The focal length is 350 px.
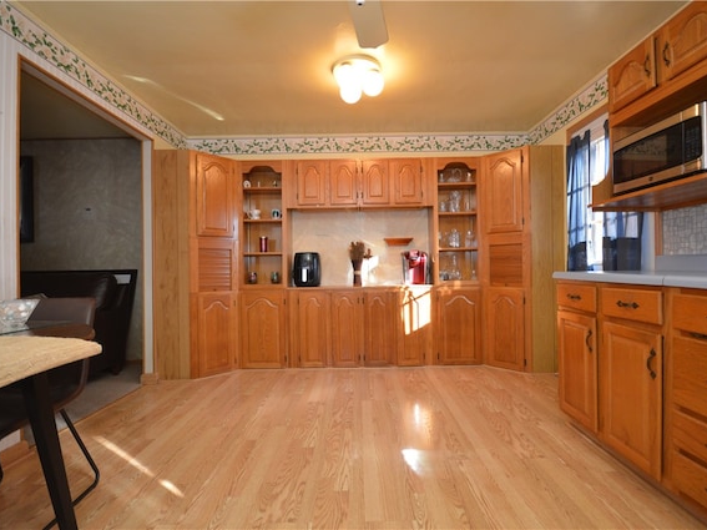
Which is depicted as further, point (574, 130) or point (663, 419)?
point (574, 130)

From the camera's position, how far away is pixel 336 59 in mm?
2600

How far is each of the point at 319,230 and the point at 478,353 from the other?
7.17 feet

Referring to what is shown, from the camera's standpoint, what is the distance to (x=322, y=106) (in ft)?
11.0

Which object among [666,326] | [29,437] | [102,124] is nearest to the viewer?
[666,326]

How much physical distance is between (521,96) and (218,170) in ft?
9.75

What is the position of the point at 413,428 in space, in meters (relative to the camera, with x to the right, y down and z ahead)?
(0.38, 1.02, 2.18)

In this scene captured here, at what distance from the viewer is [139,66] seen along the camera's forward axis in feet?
8.95

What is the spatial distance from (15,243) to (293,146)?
2.64m

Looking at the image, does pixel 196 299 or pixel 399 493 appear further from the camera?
pixel 196 299

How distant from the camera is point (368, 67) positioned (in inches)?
102

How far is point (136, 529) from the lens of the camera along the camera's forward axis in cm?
140

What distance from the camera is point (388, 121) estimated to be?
3683mm

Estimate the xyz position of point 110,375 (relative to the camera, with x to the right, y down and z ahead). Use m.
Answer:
(-2.42, 1.11, 3.60)

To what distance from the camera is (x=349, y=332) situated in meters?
3.65

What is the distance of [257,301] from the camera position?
12.1ft

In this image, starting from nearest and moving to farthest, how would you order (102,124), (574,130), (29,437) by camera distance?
(29,437), (574,130), (102,124)

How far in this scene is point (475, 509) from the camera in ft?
4.71

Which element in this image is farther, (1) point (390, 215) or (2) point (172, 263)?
(1) point (390, 215)

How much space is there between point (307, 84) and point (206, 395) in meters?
2.69

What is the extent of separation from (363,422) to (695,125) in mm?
2318

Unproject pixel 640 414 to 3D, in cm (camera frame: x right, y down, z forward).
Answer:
(127, 66, 151)

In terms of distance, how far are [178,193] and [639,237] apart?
3.78 meters
